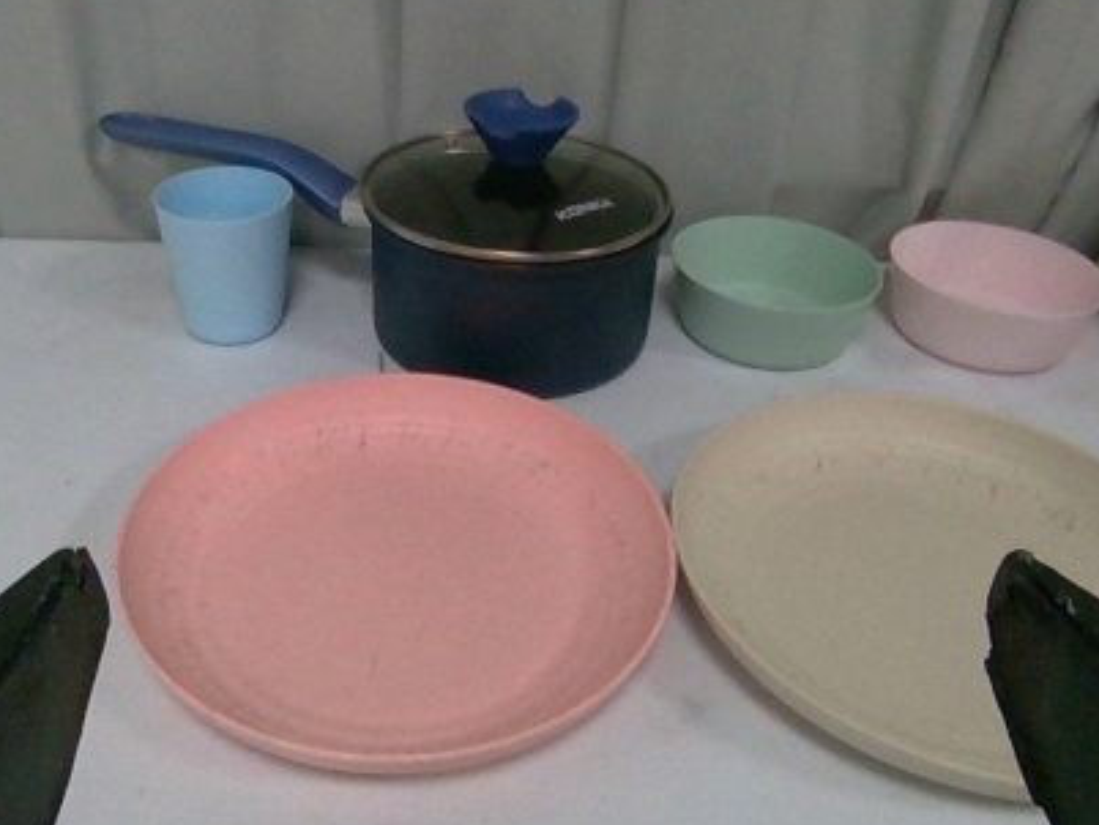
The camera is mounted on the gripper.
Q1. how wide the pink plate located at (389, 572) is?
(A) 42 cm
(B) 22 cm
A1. B

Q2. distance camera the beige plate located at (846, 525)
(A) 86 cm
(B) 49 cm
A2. B

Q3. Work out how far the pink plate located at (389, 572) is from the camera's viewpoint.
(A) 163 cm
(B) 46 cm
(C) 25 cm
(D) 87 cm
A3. B

